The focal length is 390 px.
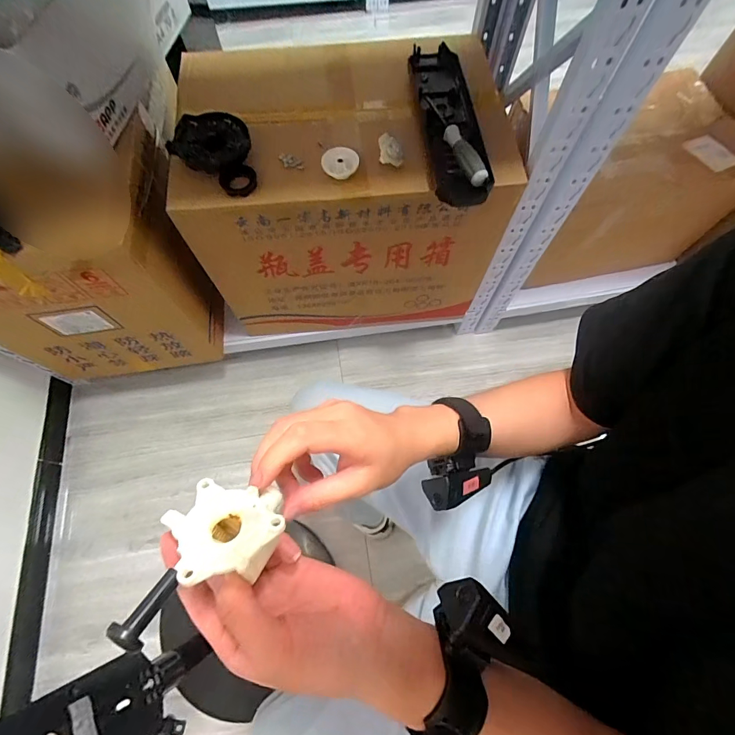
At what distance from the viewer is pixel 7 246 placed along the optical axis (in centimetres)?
58.2

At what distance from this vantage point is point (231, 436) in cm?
108.8

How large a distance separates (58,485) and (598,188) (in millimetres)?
1511

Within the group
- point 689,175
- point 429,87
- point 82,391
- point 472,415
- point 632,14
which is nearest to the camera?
point 472,415

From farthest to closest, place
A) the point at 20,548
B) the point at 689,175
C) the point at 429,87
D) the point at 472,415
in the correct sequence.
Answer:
1. the point at 20,548
2. the point at 689,175
3. the point at 429,87
4. the point at 472,415

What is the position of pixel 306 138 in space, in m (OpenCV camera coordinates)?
(-0.105, -0.396, 0.667)

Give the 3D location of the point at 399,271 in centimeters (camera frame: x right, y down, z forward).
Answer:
(6.8, -20.2, 81.6)

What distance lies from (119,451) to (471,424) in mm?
1094

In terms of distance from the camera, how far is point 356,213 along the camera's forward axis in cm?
64.5

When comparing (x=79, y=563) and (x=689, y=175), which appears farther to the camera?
(x=79, y=563)

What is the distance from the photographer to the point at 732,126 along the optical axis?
0.80 meters

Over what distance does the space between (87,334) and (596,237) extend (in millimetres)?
1143

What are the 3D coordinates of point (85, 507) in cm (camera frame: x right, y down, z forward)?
(-74.5, 37.1, 101.9)

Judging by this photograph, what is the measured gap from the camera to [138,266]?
65.0cm

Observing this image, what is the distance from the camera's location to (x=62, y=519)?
1.02 metres

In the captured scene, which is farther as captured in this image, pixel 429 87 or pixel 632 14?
pixel 429 87

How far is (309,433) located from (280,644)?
0.364ft

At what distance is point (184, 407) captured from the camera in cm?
111.9

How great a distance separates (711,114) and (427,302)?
711mm

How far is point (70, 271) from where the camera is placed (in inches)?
25.06

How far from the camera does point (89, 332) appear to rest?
0.81 metres

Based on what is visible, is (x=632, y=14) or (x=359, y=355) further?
(x=359, y=355)

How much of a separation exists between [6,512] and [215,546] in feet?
3.65
